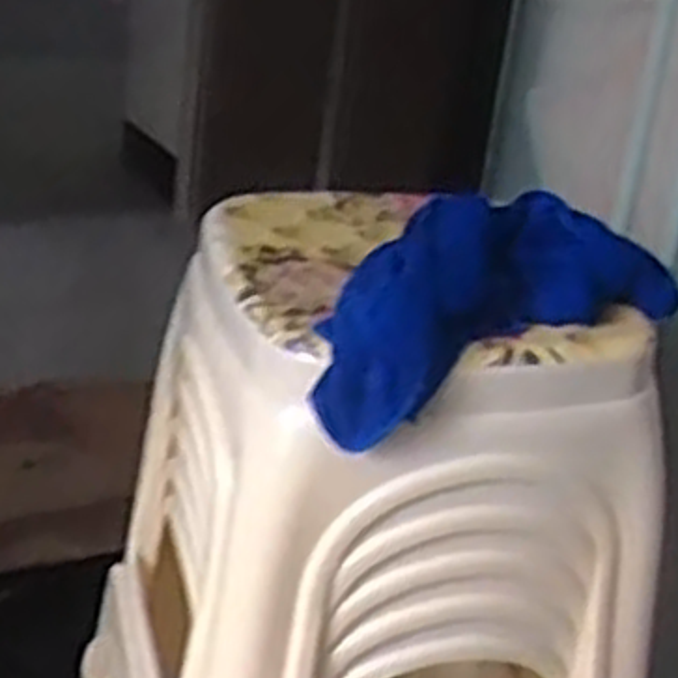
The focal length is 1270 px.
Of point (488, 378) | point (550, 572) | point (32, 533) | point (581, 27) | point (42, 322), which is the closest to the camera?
point (488, 378)

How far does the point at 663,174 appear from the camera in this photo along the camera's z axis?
1096 mm

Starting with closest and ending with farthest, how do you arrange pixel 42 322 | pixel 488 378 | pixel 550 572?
pixel 488 378 → pixel 550 572 → pixel 42 322

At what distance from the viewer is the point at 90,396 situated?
1777 millimetres

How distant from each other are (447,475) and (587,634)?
0.620 ft

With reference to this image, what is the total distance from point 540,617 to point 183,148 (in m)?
1.970

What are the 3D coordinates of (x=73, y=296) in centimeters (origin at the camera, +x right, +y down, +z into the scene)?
(-42.1, -7.0, 209.1)

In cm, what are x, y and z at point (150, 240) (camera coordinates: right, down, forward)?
(-32.2, -17.1, 223.4)

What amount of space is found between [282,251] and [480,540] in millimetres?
234

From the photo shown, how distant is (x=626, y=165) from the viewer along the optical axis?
1151mm

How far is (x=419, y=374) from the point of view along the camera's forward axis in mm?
709

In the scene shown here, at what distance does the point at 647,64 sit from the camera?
112.7cm

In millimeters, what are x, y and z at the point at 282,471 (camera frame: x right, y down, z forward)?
(-32, 78, 762)

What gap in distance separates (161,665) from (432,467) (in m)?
0.273

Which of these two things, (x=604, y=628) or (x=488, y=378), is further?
(x=604, y=628)

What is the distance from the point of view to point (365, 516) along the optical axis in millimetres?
762

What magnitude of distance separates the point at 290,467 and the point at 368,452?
0.050 metres

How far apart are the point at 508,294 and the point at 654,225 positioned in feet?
1.264

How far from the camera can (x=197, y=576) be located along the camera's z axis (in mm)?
858

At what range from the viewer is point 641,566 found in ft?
2.922

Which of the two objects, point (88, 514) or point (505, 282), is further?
point (88, 514)

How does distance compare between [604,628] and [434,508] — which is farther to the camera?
[604,628]

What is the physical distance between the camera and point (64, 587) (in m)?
1.304
